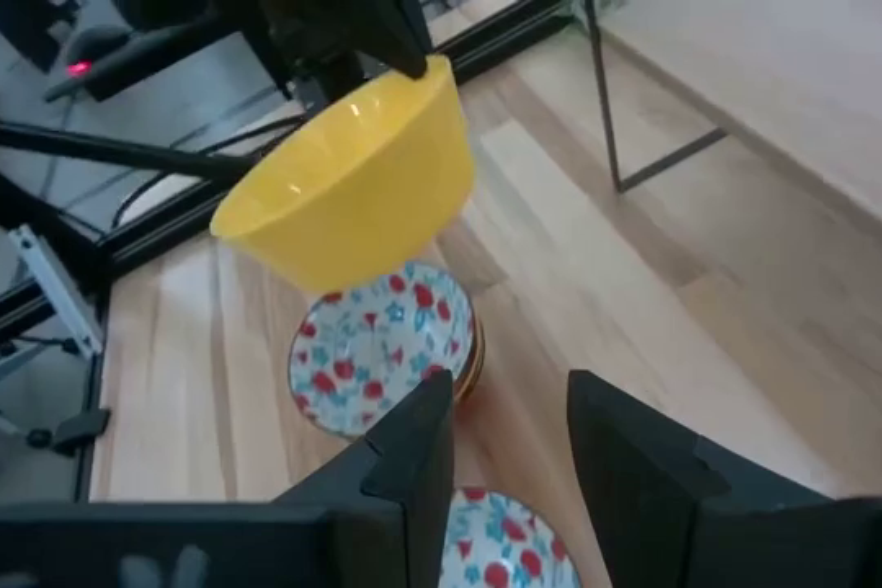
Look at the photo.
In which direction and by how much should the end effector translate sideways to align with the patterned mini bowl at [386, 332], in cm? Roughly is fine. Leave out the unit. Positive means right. -6
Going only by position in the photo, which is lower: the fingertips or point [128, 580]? point [128, 580]
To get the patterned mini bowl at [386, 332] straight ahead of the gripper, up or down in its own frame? down
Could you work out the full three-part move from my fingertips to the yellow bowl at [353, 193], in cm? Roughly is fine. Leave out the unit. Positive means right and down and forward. [-5, -3, 8]
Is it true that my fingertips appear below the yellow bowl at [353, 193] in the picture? yes
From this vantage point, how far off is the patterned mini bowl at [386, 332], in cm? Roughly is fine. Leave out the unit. 37
